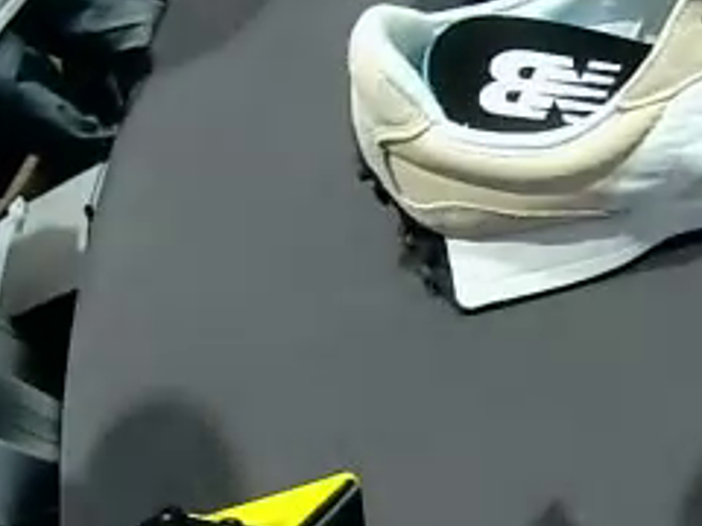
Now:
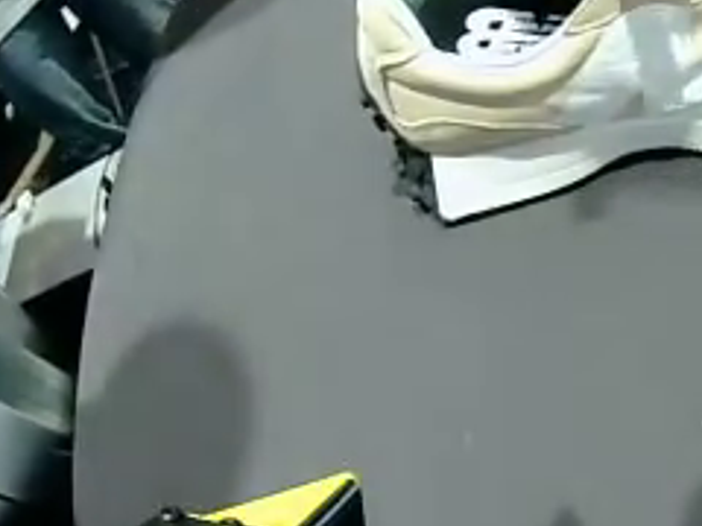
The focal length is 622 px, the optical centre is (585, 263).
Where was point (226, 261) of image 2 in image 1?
[212, 336]
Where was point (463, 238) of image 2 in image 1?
[487, 326]
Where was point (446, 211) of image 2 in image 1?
[463, 298]
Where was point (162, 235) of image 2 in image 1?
[142, 295]
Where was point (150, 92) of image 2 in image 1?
[132, 117]
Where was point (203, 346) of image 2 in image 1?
[189, 435]
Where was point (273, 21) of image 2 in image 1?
[265, 41]
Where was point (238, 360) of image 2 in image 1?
[228, 458]
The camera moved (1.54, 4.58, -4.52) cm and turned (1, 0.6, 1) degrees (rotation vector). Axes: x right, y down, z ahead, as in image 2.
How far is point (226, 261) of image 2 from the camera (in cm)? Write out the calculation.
Match in image 1: (212, 336)
Lens distortion: too large to triangulate
Depth ≈ 31.5 cm
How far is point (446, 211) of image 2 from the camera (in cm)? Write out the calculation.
Match in image 1: (463, 298)
Lens distortion: small
Corrected for the turn = (463, 298) rotated by (-1, -0.6, -1) degrees = (457, 311)
Parallax in y = 311 - 211 = 100 px
Pixels from centre = 311 - 263 = 48 px
Depth = (focal length × move down - pixels from centre × move ahead) / parallax = (622 × 4.58 - 48 × (-4.52)) / 100 = (2848.76 - (-216.96)) / 100 = 3065.72 / 100 = 30.7 cm
